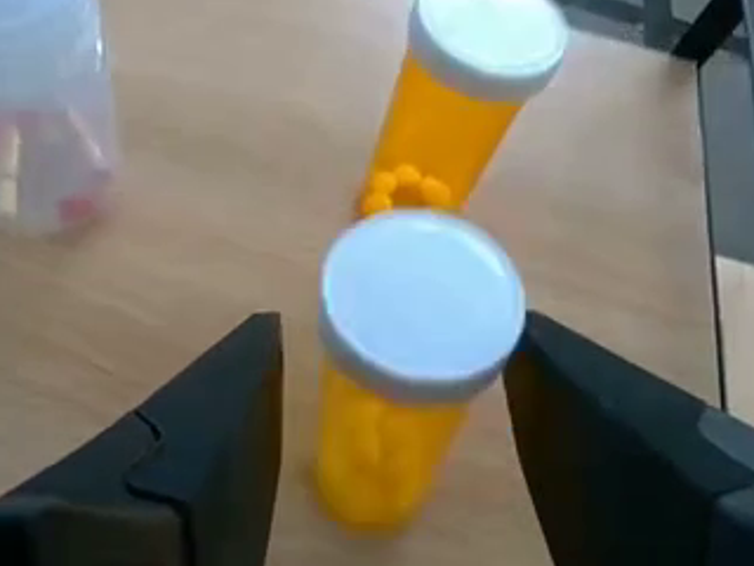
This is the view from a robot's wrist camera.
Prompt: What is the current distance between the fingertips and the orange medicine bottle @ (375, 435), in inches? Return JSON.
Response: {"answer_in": 0.6}

